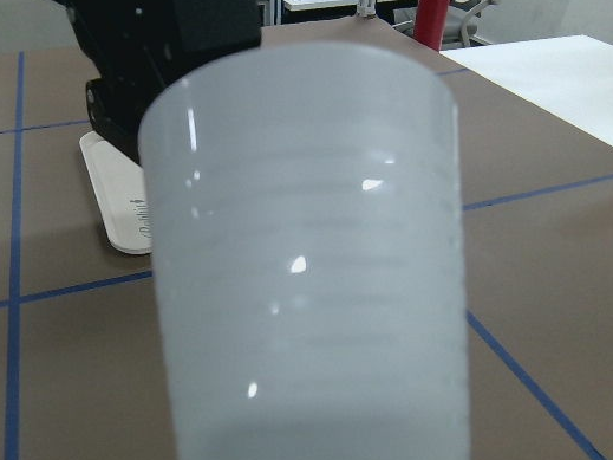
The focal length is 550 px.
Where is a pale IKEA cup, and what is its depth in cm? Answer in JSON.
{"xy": [300, 162], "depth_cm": 14.3}
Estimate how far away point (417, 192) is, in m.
0.153
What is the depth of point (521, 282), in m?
0.540
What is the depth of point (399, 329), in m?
0.141
